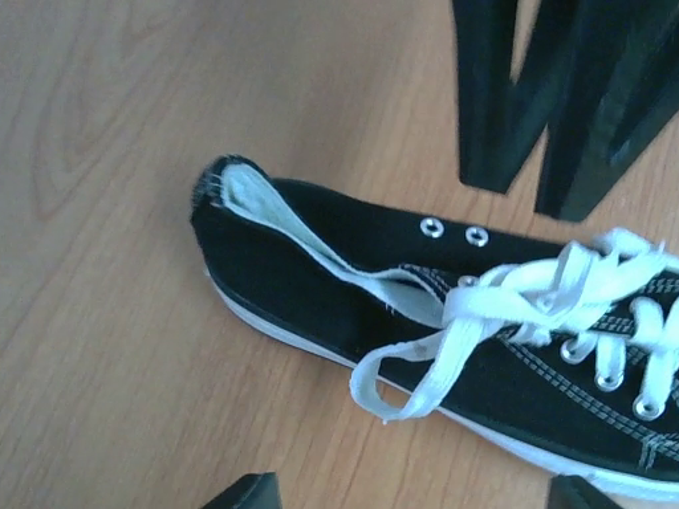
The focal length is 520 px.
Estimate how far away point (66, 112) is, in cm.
24.5
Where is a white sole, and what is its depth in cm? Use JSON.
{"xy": [617, 483], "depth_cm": 19.0}
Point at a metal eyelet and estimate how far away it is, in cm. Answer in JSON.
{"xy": [431, 226], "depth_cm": 19.8}
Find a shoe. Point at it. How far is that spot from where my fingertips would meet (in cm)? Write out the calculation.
Where the fingertips would meet: pixel (414, 507), depth ≈ 9.5 cm
Shoe: pixel (629, 371), depth ≈ 18.8 cm
Ahead = object depth - fingertip depth = 18.8 - 9.5 = 9.3 cm
Right of the fingertips ≈ 7.9 cm
Down from the fingertips ≈ -1.6 cm
Total distance = √(ahead² + right² + down²) = √(9.3² + 7.9² + (-1.6)²) = 12.3 cm
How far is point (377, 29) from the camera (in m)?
0.26
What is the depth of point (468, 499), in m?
0.21
